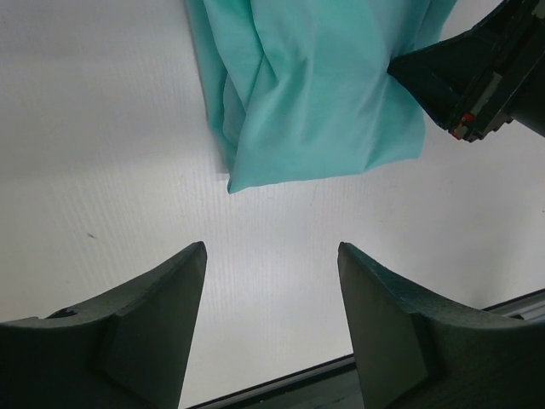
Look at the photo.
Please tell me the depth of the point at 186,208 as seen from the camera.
28.8 cm
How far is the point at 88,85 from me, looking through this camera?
22.1 cm
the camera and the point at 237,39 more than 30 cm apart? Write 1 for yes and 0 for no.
0
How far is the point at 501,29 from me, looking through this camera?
18.9 cm
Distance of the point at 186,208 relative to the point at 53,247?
10.8 cm
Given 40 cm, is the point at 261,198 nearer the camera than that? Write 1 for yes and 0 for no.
1
